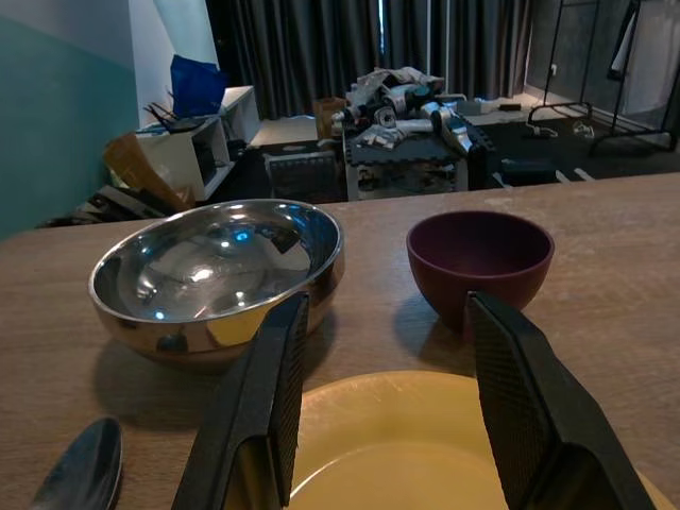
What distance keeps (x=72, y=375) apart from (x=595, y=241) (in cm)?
42.2

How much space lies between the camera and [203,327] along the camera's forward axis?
0.221 metres

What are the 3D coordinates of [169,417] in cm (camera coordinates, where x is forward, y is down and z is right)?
(24.7, 9.7, -9.9)

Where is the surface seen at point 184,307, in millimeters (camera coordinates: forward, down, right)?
(303, 41, -111)

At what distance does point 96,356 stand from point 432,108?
5.314 feet

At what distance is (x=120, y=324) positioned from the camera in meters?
0.232

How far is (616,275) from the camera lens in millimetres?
324

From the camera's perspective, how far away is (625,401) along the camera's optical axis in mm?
224

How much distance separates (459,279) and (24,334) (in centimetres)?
33.7

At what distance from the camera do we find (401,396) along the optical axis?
0.751 ft

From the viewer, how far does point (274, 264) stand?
32.3 centimetres

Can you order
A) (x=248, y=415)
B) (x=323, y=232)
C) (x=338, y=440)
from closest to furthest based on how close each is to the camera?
1. (x=248, y=415)
2. (x=338, y=440)
3. (x=323, y=232)

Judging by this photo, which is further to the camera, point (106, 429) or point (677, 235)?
point (677, 235)

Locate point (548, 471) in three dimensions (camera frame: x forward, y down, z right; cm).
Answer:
(6.9, 3.6, 3.3)

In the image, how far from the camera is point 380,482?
0.634ft

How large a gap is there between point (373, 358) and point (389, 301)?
63mm

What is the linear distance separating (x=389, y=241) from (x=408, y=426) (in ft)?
0.715

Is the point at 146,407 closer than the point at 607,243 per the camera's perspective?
Yes

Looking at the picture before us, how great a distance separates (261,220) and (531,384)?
0.285 meters

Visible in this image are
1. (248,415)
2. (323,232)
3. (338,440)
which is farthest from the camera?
(323,232)

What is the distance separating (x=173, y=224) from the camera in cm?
32.6

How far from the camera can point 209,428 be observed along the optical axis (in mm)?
67
